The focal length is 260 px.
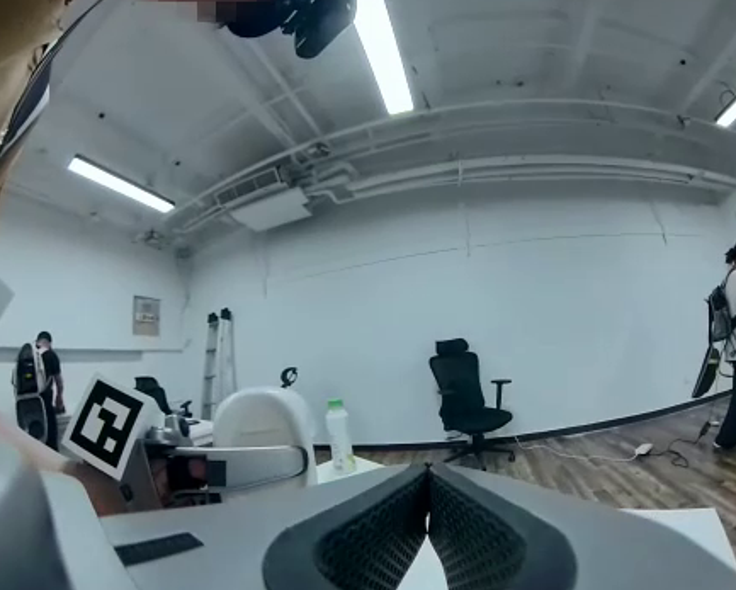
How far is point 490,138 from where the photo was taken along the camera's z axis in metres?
2.545

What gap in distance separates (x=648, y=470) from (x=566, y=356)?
1324 mm

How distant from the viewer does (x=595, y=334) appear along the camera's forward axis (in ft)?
6.383

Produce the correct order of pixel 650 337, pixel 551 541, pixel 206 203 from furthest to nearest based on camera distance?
1. pixel 206 203
2. pixel 650 337
3. pixel 551 541

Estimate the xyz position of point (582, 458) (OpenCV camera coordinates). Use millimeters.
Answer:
(1711, 1321, 1357)

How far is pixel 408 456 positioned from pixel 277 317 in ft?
7.381

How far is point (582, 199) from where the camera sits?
7.564 feet

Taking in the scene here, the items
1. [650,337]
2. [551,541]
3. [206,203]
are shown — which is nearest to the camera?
[551,541]

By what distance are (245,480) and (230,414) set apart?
0.078m

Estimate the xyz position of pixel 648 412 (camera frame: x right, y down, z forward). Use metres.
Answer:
(2.926, 1.167, 1.506)

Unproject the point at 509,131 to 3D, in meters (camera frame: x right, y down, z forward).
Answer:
(1.486, -1.945, 2.463)

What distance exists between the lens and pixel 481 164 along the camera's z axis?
2.200 metres

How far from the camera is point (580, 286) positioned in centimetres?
211.2

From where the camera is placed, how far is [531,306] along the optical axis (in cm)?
225.5

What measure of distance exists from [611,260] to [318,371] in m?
3.555

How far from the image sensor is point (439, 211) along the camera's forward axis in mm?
2842

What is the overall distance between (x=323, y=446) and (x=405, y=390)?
3.945 feet

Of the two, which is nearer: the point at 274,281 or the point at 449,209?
the point at 449,209

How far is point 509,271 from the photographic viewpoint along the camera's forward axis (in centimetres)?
242.0

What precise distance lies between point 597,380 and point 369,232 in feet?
9.929

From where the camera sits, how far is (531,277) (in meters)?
2.320

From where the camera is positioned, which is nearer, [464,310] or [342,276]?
[464,310]
